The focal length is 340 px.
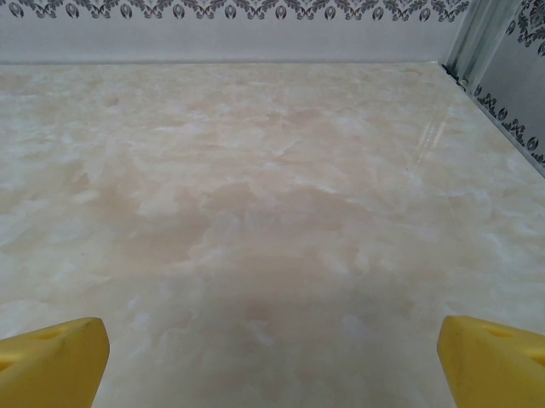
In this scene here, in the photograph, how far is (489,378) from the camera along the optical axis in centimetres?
7.4

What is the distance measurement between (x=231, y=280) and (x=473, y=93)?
1.426 feet

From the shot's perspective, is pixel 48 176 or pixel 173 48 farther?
pixel 173 48

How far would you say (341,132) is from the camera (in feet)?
1.002

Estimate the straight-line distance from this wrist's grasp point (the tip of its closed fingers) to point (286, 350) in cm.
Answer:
8.7

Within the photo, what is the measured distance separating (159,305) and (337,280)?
0.103m

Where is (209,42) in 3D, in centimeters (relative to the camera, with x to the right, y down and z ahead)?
(-7.7, -20.3, 41.0)

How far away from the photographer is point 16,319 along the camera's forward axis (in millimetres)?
177

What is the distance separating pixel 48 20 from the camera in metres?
0.381

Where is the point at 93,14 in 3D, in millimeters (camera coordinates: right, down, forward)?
(-207, -223, 382)

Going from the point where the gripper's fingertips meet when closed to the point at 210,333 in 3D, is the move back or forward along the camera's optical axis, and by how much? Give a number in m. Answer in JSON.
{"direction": "forward", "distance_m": 0.083}

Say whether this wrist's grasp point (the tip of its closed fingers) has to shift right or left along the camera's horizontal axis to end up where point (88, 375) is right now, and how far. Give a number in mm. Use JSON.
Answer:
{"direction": "left", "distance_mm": 48}

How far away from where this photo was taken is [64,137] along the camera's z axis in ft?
0.937

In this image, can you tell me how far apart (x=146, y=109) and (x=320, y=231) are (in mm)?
211

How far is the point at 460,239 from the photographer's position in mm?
226

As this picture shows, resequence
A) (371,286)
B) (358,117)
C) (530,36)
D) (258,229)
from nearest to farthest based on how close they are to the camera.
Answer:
(371,286)
(258,229)
(358,117)
(530,36)

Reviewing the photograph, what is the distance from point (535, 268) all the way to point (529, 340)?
0.582 feet

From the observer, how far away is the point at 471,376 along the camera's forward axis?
0.080 metres

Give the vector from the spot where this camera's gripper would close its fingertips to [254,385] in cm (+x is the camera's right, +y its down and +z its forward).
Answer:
(-1.0, 5.0, 6.6)

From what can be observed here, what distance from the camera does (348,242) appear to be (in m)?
0.220

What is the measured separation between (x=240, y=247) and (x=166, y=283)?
0.162 ft

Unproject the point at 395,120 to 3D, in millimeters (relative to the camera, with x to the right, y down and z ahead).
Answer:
(119, -85, 324)

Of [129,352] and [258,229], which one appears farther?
[258,229]

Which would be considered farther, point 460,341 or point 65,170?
point 65,170

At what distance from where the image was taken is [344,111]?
33.0 cm

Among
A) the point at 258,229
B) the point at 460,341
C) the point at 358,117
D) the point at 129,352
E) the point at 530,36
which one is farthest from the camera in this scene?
the point at 530,36

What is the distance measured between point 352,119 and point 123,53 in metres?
0.289
